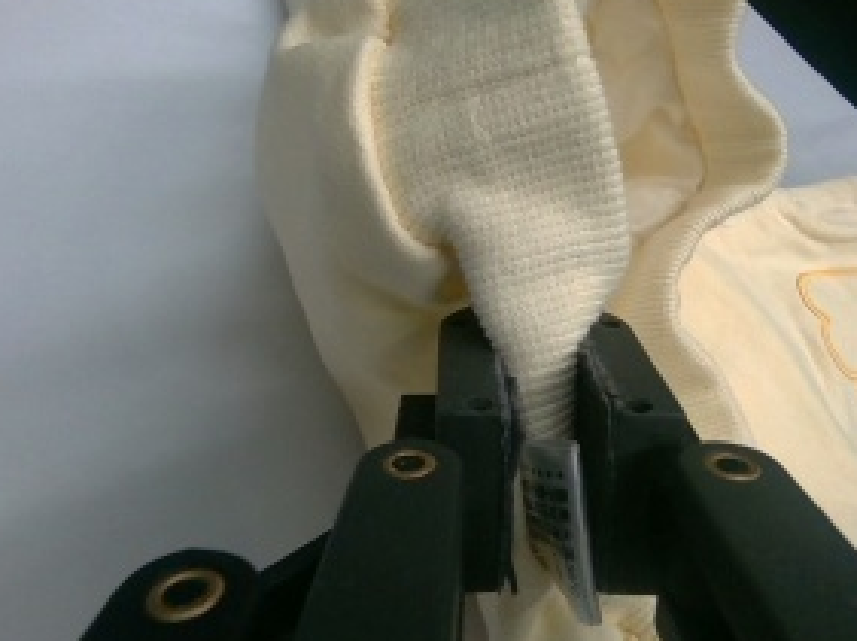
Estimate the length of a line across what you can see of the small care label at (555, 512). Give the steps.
True size ≈ 2.1 cm
Edges: (547, 439), (565, 596)
Size in the image = √((565 − 547)² + (596 − 439)²) = 158 px
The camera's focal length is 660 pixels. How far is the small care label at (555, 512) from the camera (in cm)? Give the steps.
Distance = focal length × true size / size in the image = 660 × 2.1 / 158 = 8.8 cm
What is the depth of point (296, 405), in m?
0.163
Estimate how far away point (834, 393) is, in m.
0.241
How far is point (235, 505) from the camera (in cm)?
14.4
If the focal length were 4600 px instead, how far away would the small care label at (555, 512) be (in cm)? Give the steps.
Distance = focal length × true size / size in the image = 4600 × 2.1 / 158 = 61.1 cm
